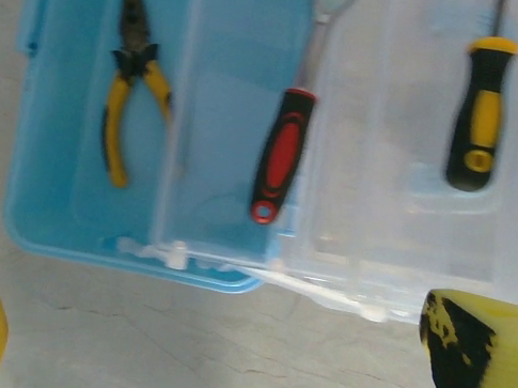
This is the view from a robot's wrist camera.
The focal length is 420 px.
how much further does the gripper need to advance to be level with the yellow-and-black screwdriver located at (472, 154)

roughly 7.7 centimeters

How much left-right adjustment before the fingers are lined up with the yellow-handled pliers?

left: 4.9 centimeters

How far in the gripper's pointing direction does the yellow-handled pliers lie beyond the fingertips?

roughly 22.5 centimeters

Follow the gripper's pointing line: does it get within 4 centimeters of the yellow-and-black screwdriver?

no

